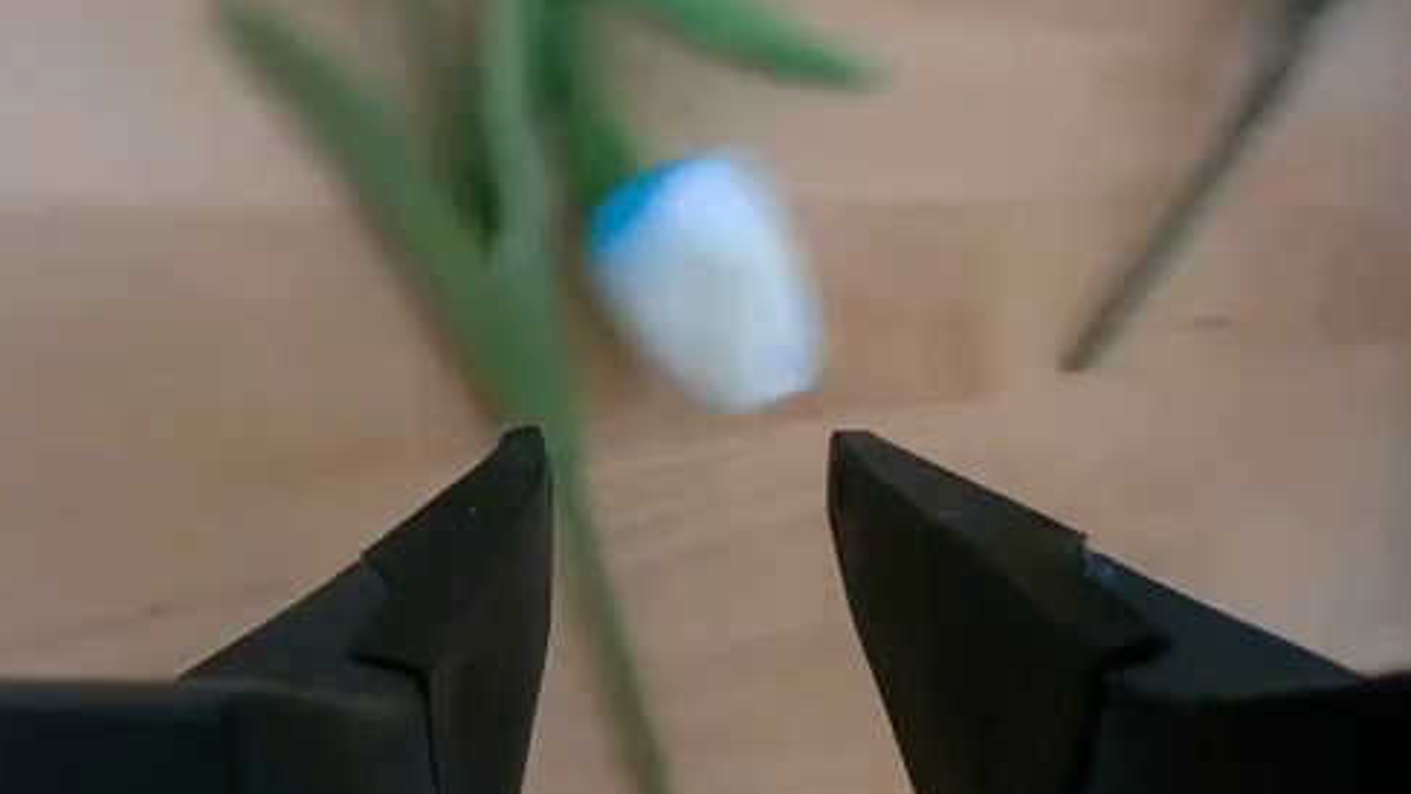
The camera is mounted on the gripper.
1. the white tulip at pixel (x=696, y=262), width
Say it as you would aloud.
Three centimetres
